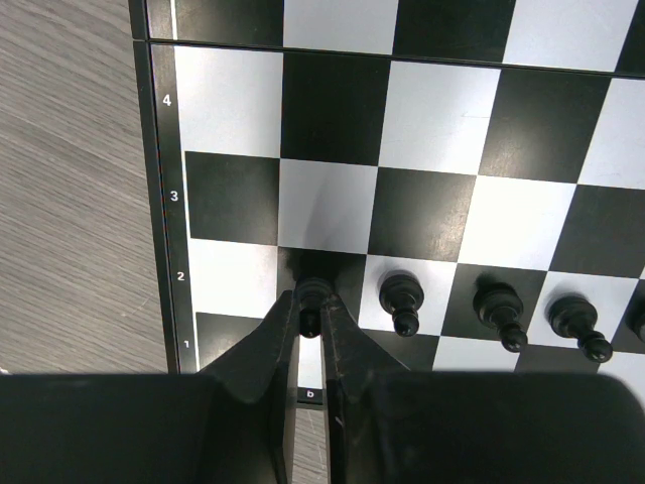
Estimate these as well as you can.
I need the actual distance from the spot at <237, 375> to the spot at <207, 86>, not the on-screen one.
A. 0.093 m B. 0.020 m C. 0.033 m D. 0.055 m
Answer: A. 0.093 m
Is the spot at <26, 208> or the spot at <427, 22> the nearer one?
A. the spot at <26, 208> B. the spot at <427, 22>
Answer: B. the spot at <427, 22>
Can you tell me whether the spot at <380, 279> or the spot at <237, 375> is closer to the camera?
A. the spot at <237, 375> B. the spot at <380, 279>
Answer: A. the spot at <237, 375>
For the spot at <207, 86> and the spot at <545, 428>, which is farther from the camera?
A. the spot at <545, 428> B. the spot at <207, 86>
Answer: B. the spot at <207, 86>
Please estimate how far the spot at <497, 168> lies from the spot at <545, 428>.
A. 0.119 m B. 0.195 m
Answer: A. 0.119 m
